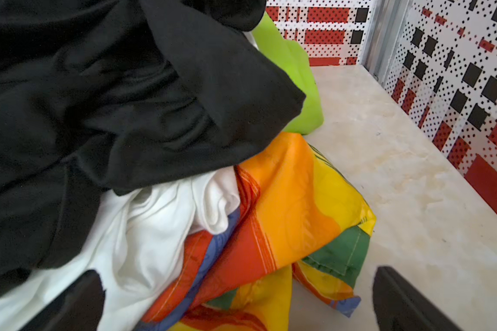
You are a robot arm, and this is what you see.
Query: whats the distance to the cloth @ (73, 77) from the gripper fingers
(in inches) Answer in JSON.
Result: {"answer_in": 3.9}
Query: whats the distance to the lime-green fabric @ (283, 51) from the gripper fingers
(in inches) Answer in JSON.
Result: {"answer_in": 7.9}
